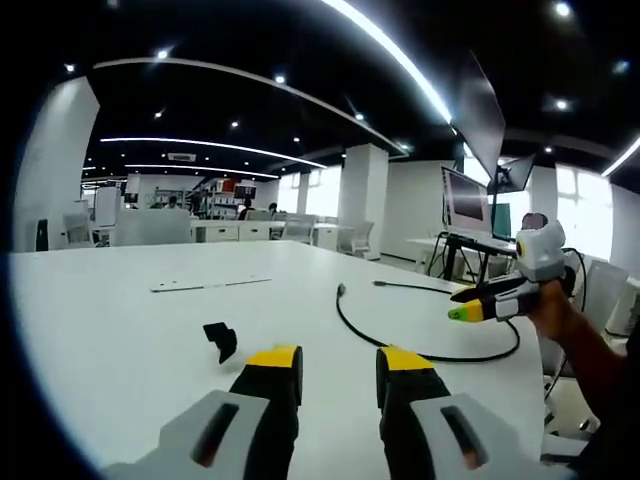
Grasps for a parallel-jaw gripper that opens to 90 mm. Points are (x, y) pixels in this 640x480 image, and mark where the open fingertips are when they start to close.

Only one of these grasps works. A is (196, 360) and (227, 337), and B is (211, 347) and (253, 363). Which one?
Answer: B

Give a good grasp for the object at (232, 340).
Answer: [[216, 351], [242, 363]]

